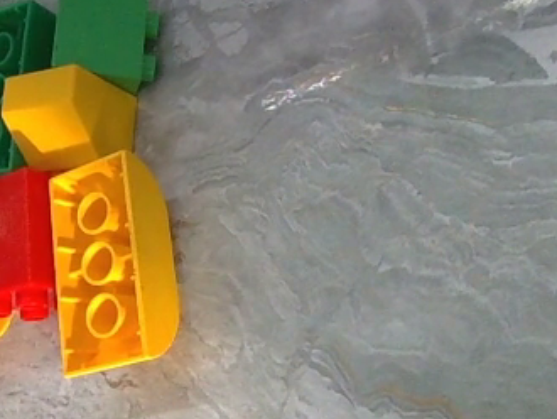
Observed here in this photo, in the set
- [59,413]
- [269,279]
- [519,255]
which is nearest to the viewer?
[519,255]

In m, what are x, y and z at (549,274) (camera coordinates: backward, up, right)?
(-0.162, -0.016, 0.067)

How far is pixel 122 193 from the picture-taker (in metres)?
0.204

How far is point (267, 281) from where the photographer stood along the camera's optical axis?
19.7 centimetres

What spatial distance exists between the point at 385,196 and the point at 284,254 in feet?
0.114

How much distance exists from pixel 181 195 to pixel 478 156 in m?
0.096

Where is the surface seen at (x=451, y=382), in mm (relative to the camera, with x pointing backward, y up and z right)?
(-168, -44, 44)

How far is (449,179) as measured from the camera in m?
0.178

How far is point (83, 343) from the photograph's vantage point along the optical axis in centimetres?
20.0

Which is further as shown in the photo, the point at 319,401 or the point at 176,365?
the point at 176,365

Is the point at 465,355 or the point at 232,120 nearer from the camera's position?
the point at 465,355

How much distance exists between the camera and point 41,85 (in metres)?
0.212

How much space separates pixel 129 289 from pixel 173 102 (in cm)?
6.7

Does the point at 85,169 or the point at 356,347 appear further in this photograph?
the point at 85,169

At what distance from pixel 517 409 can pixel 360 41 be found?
0.112 metres

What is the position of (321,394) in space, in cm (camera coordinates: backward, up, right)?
(-18.3, -5.2, 1.2)

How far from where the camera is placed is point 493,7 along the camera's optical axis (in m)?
0.182

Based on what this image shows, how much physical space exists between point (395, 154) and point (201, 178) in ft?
0.214

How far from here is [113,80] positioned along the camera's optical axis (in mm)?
220

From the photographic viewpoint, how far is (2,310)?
21.0 cm

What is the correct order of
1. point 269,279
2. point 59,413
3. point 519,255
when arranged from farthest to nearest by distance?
1. point 59,413
2. point 269,279
3. point 519,255

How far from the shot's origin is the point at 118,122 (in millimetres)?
225
